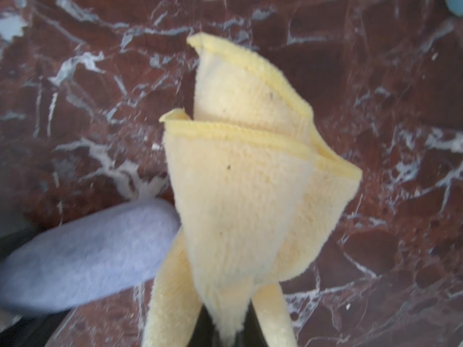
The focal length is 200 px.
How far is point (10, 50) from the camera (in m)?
0.14
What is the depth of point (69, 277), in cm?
14.4
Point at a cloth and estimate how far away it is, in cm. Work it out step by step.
Location: (90, 258)
Edges: (68, 223), (96, 299)
Span in the image = √((96 − 68)² + (299 − 223)²) = 81 px
True span ≈ 6.0 cm
Distance from the camera = focal length × true span / span in the image = 200 × 6.0 / 81 = 14.8 cm
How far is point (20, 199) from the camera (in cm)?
16.5
